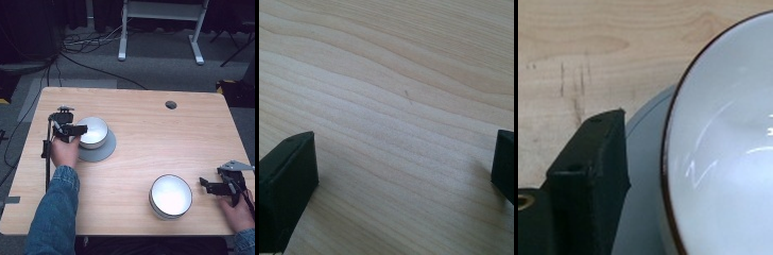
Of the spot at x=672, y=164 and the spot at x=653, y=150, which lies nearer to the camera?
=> the spot at x=672, y=164
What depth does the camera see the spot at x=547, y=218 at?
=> 2.8in
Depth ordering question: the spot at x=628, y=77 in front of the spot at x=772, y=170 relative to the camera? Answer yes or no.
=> no
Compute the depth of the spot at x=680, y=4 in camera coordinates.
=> 8.1in
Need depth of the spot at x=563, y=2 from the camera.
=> 7.7in
